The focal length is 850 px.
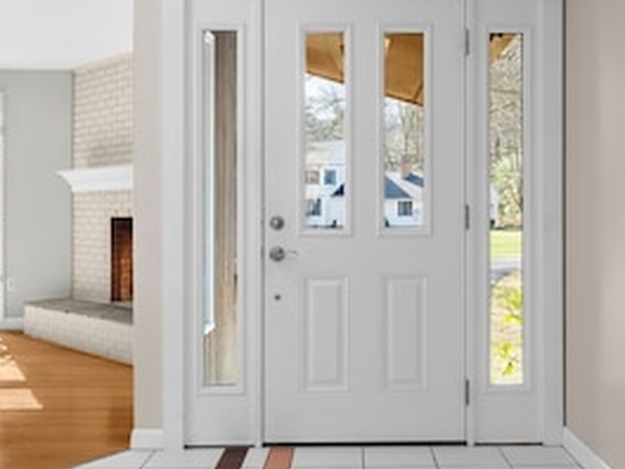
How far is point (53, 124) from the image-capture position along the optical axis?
8.59 meters

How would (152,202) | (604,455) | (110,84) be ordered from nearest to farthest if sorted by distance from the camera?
1. (604,455)
2. (152,202)
3. (110,84)

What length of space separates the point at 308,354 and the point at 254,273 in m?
0.46

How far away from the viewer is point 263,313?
3997 mm

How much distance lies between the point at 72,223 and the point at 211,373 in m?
5.06

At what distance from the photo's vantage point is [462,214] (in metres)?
3.99

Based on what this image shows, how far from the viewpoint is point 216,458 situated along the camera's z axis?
12.6 feet

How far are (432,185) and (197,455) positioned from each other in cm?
163

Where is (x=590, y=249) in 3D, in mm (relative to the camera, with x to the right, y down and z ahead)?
(1178, 64, 3563)

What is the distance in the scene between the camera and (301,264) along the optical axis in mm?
4007

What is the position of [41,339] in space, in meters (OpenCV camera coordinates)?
(-2.45, 0.95, 7.91)

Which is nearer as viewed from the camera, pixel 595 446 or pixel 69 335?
pixel 595 446

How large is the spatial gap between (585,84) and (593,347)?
1.12 metres

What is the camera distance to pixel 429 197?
3995 mm

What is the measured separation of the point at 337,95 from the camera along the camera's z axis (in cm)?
401

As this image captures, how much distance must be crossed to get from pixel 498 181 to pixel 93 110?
5372 mm

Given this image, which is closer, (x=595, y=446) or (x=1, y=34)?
(x=595, y=446)

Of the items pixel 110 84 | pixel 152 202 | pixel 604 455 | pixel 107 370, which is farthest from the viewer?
pixel 110 84

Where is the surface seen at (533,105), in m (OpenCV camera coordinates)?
(1.05, -0.61, 3.98)

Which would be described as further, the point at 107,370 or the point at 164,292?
the point at 107,370

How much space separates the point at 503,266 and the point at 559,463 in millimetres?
912

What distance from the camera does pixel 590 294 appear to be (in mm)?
3567

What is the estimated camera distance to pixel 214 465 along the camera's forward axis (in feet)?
12.3
